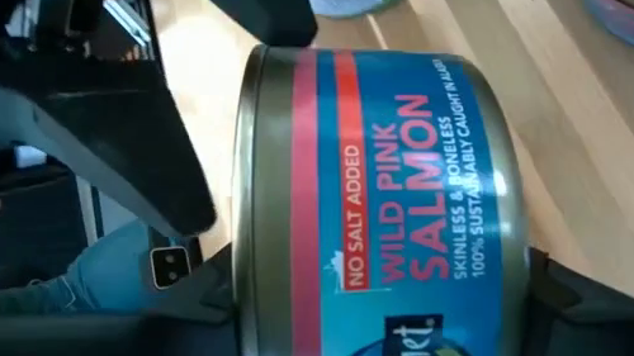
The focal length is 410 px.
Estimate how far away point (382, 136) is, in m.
0.067
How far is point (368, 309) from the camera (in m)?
0.061
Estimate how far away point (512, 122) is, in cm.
13.8
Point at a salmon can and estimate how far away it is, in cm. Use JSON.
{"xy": [381, 266], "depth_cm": 6.1}
